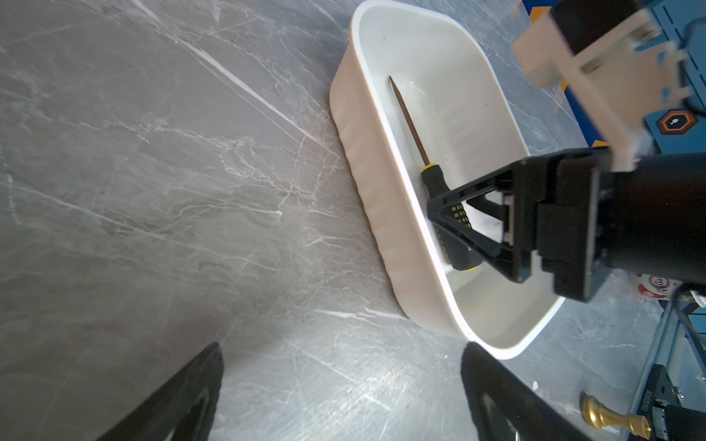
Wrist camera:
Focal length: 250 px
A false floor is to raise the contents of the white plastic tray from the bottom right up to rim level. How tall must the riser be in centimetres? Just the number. 6.3
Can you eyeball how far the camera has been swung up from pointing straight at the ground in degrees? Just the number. 33
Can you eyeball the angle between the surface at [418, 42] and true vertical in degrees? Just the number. 5
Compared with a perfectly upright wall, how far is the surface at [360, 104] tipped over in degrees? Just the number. 10
